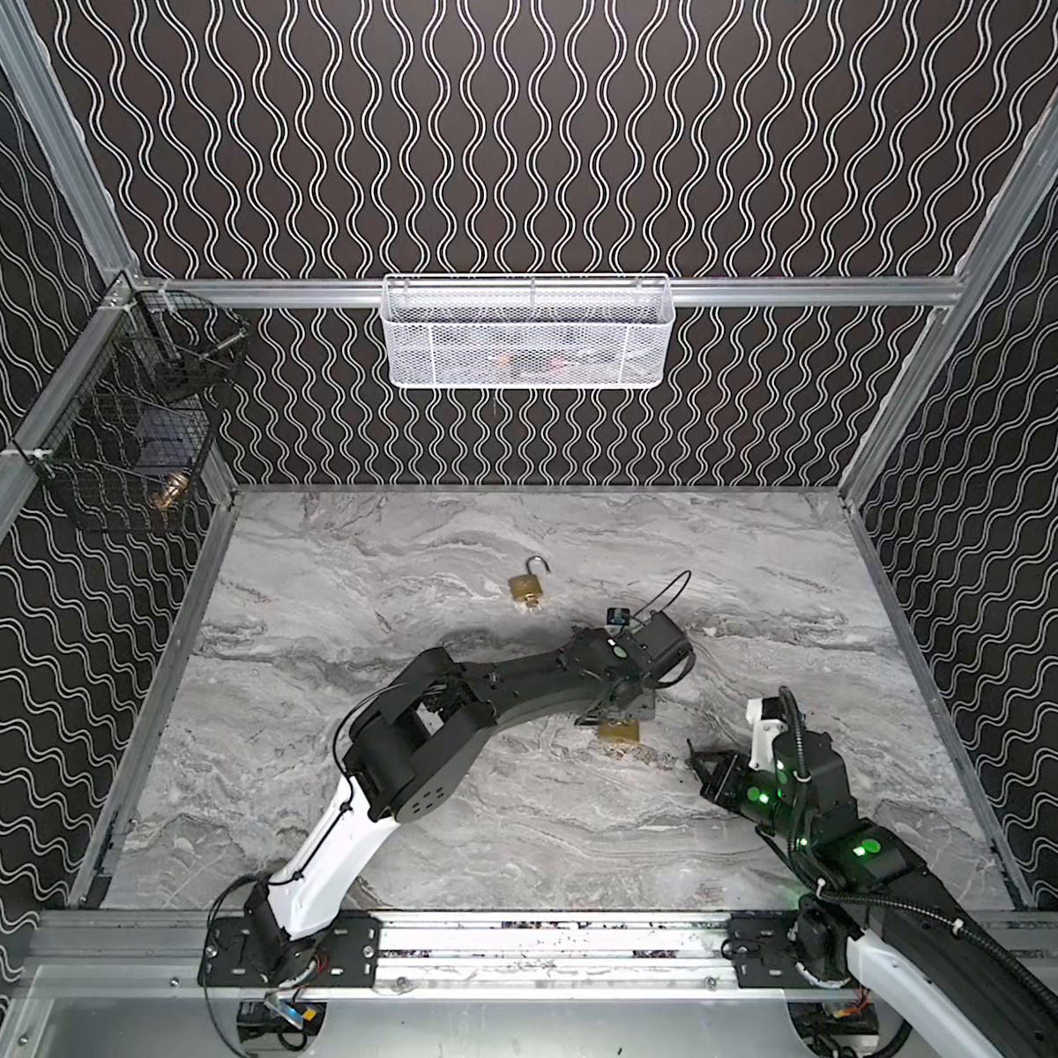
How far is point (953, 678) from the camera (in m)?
0.988
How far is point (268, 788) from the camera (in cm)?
88.3
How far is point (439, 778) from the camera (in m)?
0.528
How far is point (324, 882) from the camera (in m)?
0.606
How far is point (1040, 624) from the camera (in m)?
0.810
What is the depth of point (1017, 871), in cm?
86.3
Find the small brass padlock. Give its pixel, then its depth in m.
(526, 591), 1.069 m
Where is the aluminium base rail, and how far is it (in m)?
(561, 958), 0.765 m
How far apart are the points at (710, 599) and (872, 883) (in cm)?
53.8
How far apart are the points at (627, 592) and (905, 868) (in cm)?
56.7
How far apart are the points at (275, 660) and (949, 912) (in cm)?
86.9
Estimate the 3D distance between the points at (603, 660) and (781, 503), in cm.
70.4
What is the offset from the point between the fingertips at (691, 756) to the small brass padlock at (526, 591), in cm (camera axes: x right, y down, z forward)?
-21.0, -20.7, 20.6
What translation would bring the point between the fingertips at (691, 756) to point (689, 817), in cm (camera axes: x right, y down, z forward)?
-0.4, 7.9, -0.2
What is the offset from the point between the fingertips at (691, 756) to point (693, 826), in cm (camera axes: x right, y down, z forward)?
-0.1, 8.7, -1.0
